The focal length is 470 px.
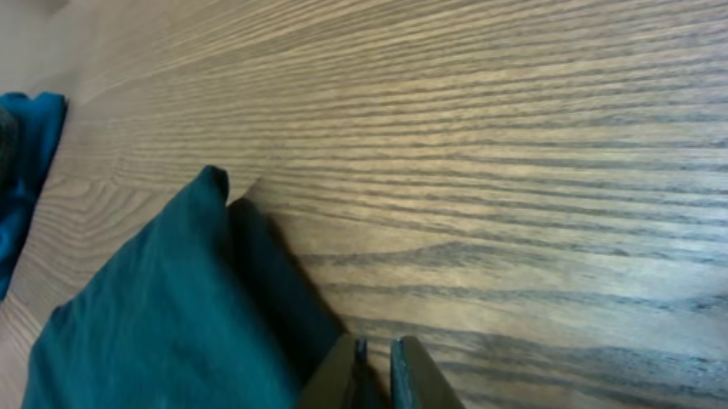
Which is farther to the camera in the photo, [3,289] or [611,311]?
[3,289]

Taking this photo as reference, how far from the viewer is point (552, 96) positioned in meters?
0.13

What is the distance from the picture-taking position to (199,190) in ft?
0.64

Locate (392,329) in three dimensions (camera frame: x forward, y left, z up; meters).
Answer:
(0.149, -0.009, -0.040)

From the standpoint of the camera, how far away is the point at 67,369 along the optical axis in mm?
200

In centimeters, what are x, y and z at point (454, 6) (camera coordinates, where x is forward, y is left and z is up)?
(16.4, -3.3, 7.2)

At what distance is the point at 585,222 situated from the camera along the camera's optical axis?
0.12 metres

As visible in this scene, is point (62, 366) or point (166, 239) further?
point (62, 366)

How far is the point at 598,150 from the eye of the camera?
11.8cm

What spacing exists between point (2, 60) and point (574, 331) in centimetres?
90.3

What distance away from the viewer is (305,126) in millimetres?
207

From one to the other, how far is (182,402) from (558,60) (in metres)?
0.16

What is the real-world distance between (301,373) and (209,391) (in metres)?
0.03

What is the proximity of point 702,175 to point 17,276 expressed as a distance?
0.57m

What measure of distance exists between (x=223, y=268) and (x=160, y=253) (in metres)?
0.03

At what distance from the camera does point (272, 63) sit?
240 mm

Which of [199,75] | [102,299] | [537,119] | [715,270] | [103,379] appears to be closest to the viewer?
[715,270]

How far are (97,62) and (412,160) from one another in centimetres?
45.1

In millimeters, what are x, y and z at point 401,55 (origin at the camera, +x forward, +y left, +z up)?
(177, -15, 58)

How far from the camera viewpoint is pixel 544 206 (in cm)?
12.5

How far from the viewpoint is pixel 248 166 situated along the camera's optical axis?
0.23m

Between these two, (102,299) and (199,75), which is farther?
(199,75)

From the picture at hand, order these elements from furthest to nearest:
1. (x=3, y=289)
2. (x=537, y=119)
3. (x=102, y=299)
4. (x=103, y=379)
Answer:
1. (x=3, y=289)
2. (x=102, y=299)
3. (x=103, y=379)
4. (x=537, y=119)
